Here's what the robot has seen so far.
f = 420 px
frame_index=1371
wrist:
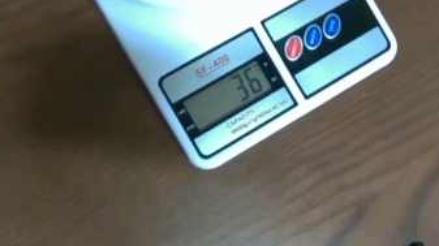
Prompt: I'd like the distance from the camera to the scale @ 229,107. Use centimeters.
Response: 25.3

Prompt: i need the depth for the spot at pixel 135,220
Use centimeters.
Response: 25.1

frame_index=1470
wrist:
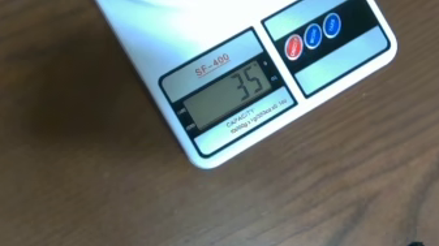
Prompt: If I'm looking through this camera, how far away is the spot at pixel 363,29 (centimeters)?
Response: 27.2

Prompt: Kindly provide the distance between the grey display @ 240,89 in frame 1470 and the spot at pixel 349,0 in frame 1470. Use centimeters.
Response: 9.2

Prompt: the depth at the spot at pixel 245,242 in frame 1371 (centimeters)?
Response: 25.4

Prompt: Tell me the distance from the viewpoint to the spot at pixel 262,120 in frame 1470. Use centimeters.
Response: 25.6

